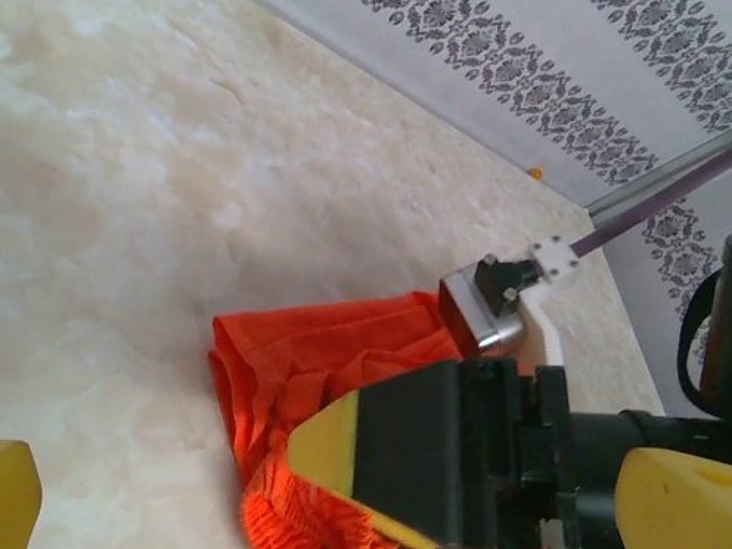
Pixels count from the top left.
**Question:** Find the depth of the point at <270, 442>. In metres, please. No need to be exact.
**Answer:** 0.27 m

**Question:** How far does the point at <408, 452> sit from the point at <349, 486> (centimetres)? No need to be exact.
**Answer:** 2 cm

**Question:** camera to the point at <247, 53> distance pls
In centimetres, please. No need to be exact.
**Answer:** 42 cm

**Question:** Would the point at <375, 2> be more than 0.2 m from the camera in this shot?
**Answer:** yes

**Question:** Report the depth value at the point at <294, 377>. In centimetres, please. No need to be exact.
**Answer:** 29 cm

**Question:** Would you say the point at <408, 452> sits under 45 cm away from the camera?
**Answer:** yes

